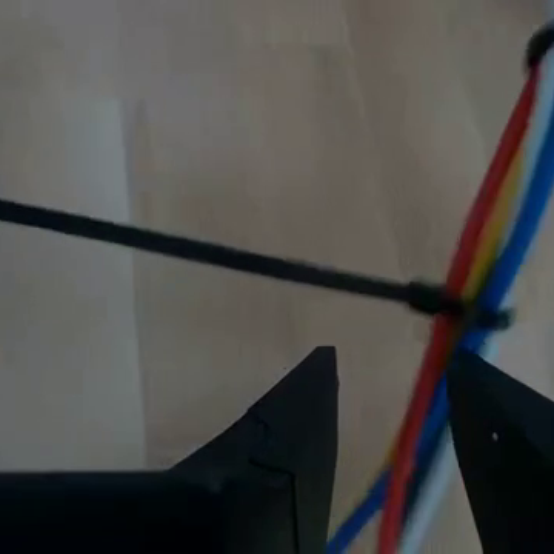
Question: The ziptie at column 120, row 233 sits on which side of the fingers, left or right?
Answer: Left.

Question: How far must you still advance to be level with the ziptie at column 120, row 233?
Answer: 58 mm.

